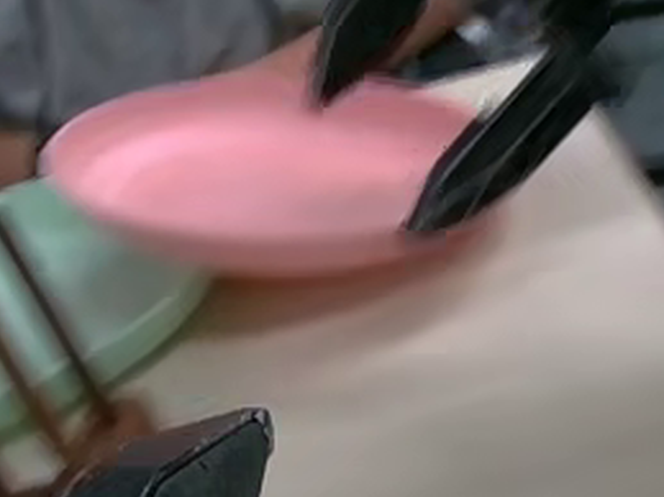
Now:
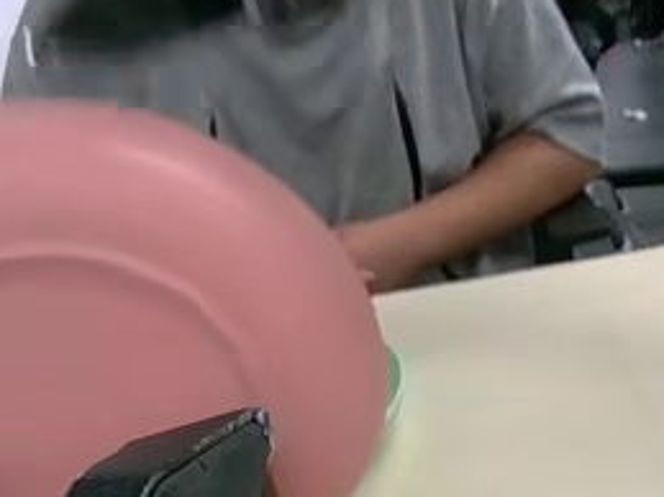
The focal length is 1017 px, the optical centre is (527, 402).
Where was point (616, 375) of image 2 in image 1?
hidden
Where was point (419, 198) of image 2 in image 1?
[276, 45]
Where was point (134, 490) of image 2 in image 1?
on the gripper
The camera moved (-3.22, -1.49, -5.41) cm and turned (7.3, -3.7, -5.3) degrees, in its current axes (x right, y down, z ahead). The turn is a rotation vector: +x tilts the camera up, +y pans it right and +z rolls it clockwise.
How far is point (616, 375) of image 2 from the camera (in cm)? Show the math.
Match in image 1: hidden, so can't triangulate
Estimated depth ≈ 52.7 cm
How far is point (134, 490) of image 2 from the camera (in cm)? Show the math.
Match in image 1: it moves with the camera, so can't triangulate
Estimated depth ≈ 7.8 cm
